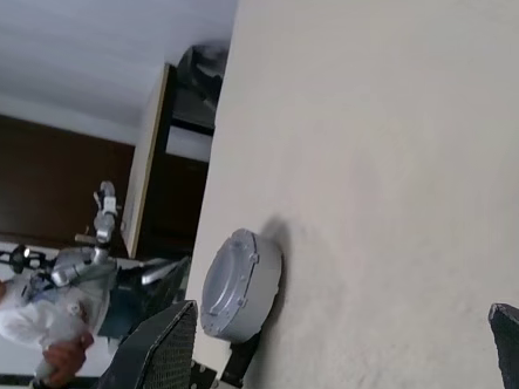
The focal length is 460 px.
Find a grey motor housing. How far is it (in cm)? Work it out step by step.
Pixel: (241, 285)
Endpoints: (221, 337), (260, 236)
Size in pixels = sqrt((260 - 221)^2 + (337 - 236)^2) = 108 px
Actual size ≈ 8.4 cm
Distance from the camera = focal length * actual size / size in pixels = 460 * 8.4 / 108 = 35.8 cm
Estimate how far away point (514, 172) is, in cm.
16.0
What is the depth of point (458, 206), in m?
0.18
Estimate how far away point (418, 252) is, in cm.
20.1
